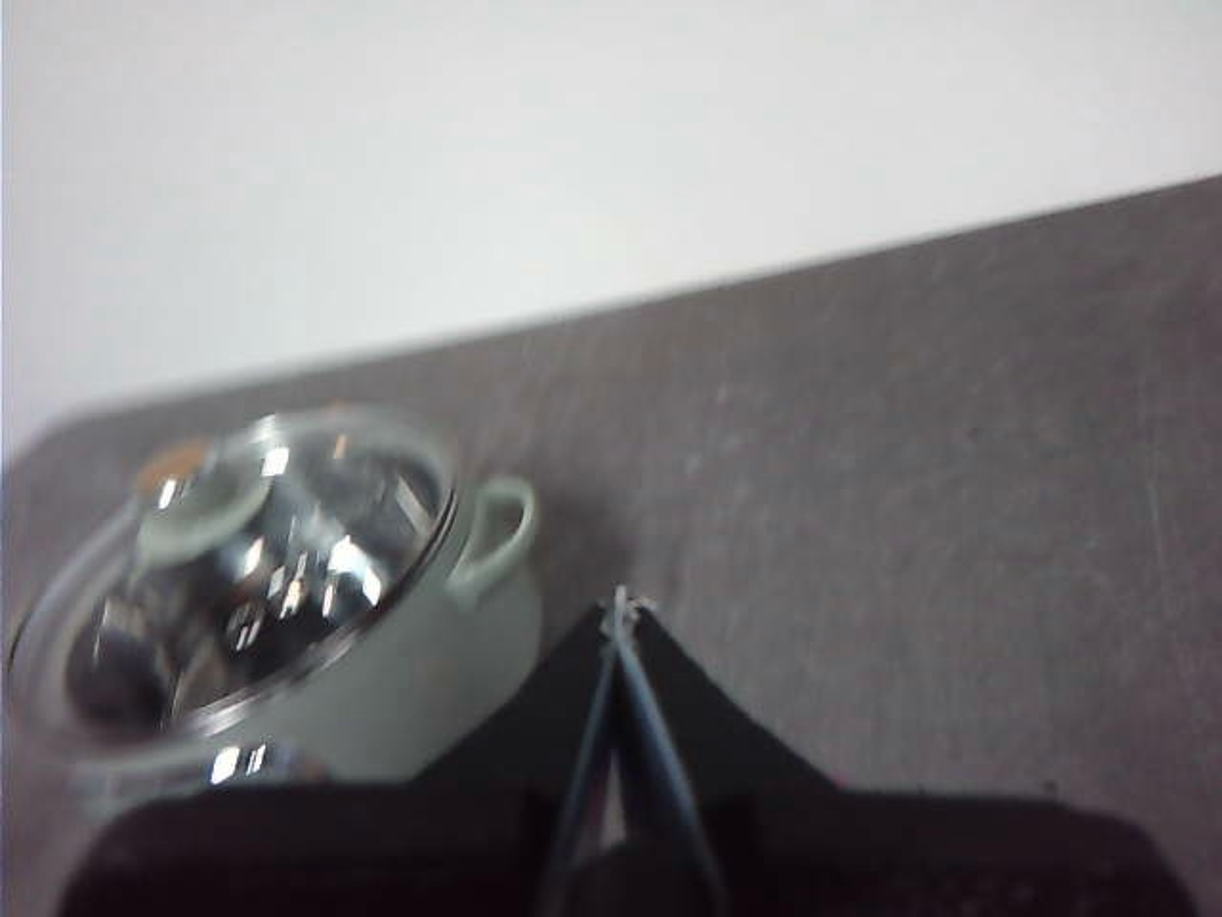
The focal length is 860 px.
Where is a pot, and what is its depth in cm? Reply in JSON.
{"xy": [302, 606], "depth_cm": 52.3}
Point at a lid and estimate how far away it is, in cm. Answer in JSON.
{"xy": [260, 543], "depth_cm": 50.8}
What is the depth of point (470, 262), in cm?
83.0
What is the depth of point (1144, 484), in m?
0.47
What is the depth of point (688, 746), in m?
0.09
